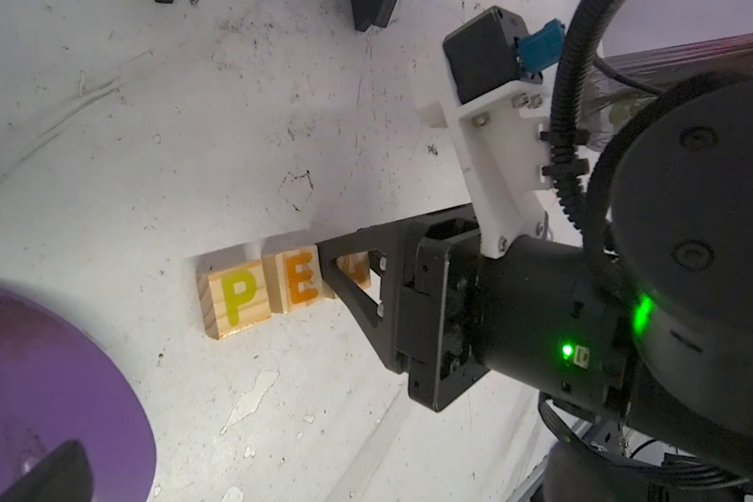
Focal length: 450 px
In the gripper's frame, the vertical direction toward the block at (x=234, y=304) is down.
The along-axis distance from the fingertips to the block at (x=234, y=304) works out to 0.113 m.
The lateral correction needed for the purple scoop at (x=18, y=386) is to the left.
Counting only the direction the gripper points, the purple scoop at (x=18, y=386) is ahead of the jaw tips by 0.053 m.
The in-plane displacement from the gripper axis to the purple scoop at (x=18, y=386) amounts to 0.107 m left and 0.034 m down.
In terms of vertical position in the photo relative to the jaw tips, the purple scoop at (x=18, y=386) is further up.
